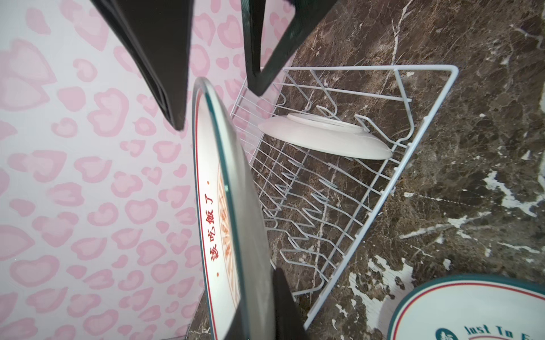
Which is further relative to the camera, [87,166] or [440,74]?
[87,166]

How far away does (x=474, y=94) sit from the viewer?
9.78 inches

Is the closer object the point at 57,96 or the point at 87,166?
the point at 57,96

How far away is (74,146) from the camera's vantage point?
406 mm

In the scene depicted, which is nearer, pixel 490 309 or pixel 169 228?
pixel 490 309

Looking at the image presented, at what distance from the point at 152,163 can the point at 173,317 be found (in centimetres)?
47.9

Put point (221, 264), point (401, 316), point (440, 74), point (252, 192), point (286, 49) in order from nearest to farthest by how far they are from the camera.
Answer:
point (252, 192) → point (286, 49) → point (221, 264) → point (401, 316) → point (440, 74)

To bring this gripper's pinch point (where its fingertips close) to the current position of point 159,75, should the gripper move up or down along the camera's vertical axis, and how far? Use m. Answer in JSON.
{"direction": "up", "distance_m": 0.083}

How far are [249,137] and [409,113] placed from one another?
414mm

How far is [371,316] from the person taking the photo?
0.266m

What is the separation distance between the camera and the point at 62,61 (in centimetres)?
36.9

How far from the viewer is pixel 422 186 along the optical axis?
0.861ft

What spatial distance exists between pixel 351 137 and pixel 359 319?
0.246 metres

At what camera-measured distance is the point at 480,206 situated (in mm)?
218

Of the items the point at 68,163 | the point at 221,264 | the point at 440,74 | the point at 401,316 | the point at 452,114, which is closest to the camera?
the point at 221,264

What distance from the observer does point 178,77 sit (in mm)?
76

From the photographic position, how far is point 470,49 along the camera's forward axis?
10.41 inches

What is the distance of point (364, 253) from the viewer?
0.295 metres

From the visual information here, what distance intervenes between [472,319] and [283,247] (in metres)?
0.282

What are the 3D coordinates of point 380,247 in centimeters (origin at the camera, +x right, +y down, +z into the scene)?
(17.0, 10.8, 28.1)

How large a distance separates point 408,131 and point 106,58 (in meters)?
0.587

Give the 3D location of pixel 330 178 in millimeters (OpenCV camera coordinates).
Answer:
(127, 17, 374)

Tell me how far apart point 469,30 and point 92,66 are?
0.656 metres

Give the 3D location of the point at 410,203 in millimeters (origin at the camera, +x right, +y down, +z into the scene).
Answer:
(204, 44, 268)

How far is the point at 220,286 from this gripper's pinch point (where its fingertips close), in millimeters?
94

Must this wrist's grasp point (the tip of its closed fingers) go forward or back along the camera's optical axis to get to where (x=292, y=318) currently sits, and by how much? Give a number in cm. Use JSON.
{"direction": "back", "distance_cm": 3.1}

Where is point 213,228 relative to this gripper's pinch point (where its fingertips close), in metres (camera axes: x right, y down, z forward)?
(-0.052, 0.005, 0.099)
